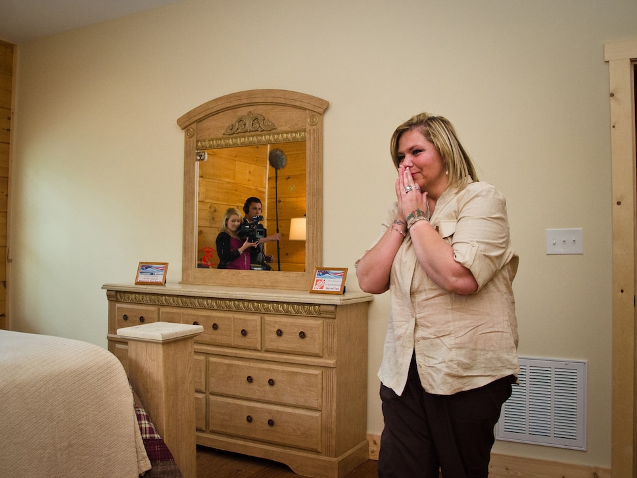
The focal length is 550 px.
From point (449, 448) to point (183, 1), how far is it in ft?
11.0

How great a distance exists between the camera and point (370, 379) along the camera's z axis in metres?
2.93

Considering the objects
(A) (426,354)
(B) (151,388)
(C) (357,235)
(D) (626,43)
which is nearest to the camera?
(A) (426,354)

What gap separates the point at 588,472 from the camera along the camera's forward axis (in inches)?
97.5

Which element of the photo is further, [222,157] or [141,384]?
[222,157]

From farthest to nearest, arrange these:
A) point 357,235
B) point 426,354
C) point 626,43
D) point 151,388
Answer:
point 357,235, point 626,43, point 151,388, point 426,354

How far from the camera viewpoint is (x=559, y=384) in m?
2.54

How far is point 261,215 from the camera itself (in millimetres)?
3186

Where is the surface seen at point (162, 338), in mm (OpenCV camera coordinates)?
(-462, 295, 1646)

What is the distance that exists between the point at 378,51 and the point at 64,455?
7.95 ft

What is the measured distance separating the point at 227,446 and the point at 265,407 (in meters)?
0.33

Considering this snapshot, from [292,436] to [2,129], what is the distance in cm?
342

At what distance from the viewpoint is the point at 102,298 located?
398 cm

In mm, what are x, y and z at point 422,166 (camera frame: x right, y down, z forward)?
(282, -196, 1504)

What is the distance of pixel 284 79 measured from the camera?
3268 millimetres

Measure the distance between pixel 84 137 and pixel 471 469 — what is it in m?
3.71

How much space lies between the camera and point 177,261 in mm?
3602

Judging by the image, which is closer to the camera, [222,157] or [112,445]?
[112,445]

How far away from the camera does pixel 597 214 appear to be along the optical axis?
2507 mm

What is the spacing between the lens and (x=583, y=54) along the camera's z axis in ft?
8.37

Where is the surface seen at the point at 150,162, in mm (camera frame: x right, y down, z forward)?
(-1141, -521, 3764)

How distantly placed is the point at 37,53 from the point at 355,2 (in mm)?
2745

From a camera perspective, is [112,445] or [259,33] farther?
[259,33]
